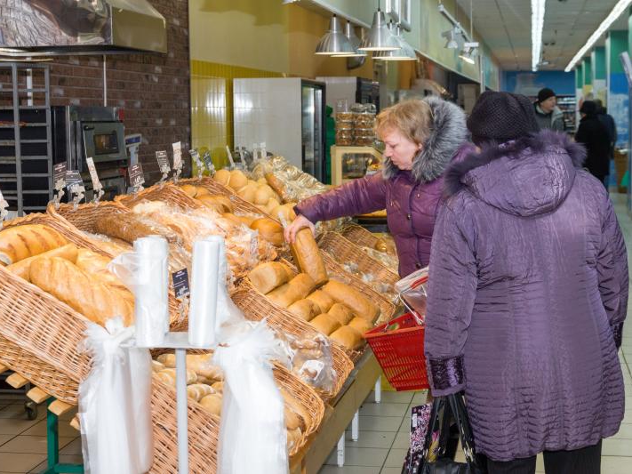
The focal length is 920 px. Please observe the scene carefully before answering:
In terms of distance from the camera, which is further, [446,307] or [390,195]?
[390,195]

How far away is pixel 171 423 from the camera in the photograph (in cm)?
283

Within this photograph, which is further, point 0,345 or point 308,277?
point 308,277

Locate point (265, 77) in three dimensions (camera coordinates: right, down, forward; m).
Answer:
(-0.47, -1.48, 8.53)

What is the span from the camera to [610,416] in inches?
111

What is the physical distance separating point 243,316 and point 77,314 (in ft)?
1.94

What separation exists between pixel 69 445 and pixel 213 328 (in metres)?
3.09

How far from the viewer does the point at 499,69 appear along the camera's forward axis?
4073 cm

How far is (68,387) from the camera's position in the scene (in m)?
2.74

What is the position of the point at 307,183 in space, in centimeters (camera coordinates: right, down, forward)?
(-6, -36, 617)

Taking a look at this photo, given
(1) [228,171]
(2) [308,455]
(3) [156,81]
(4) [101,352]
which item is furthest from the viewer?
(3) [156,81]

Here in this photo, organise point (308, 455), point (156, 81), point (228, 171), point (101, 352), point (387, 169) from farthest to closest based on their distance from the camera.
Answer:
point (156, 81) → point (228, 171) → point (387, 169) → point (308, 455) → point (101, 352)

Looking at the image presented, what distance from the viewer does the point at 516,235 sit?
266 cm

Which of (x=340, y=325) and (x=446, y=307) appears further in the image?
(x=340, y=325)

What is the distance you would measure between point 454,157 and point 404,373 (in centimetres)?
102

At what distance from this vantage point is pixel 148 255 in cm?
225

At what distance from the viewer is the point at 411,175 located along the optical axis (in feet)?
13.3

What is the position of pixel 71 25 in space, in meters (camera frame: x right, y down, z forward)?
(-0.97, -0.84, 3.67)

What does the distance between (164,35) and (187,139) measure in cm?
307

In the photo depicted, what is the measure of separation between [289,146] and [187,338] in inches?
225

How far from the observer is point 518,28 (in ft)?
77.5

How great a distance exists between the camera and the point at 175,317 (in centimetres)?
311

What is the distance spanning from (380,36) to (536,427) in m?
5.76
